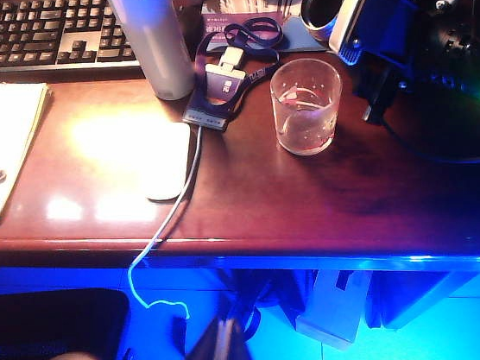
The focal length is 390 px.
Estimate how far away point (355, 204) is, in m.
0.455
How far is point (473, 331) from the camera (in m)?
1.230
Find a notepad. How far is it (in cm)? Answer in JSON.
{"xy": [5, 132], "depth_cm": 53.5}
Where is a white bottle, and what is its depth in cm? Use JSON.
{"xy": [148, 29], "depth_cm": 45.4}
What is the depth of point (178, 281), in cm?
135.7
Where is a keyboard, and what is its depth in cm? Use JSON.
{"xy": [49, 29], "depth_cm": 60.5}
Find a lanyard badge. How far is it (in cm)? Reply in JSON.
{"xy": [225, 89], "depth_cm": 54.9}
